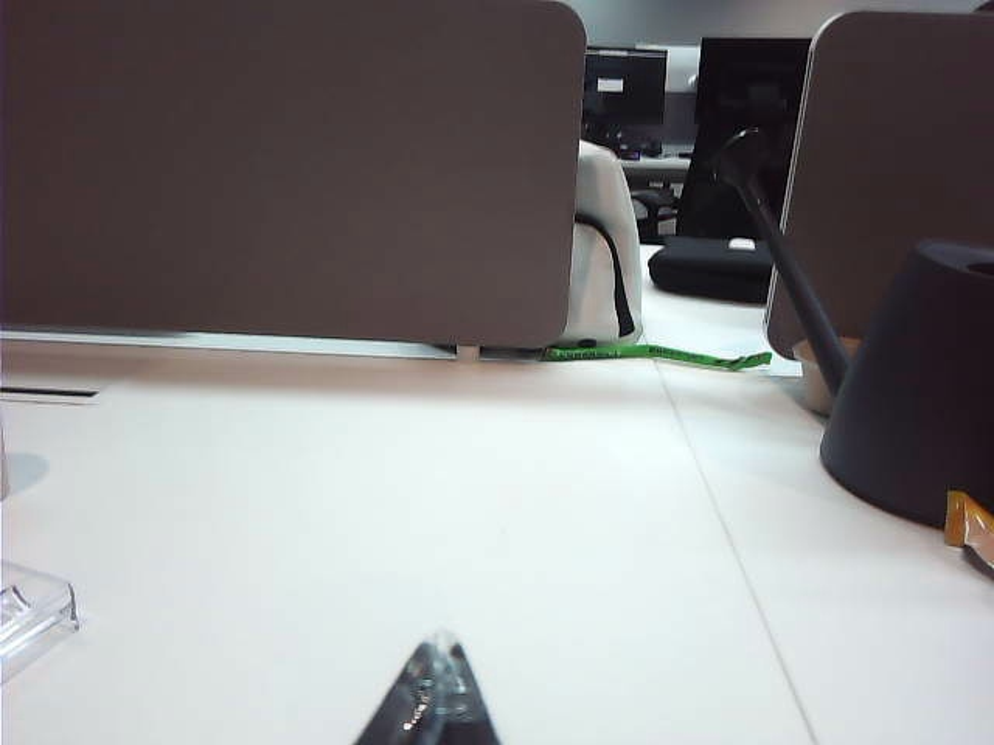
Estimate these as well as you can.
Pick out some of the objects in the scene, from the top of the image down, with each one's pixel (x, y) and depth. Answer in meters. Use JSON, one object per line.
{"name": "black computer monitor", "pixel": [754, 79], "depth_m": 2.665}
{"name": "black computer monitor", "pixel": [623, 109], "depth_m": 3.557}
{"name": "gray desk divider", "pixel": [893, 151], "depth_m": 0.636}
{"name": "gray desk divider", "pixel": [387, 169], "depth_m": 0.667}
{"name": "black office chair", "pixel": [715, 250], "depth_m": 1.079}
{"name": "black pouch", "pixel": [685, 266], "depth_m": 1.027}
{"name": "white backpack", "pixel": [604, 306], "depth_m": 0.768}
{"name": "green lanyard", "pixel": [618, 351], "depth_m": 0.772}
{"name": "beige cup", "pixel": [817, 398], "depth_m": 0.647}
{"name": "black watering can", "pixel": [910, 422], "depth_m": 0.473}
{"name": "clear plastic case", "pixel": [38, 610], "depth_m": 0.366}

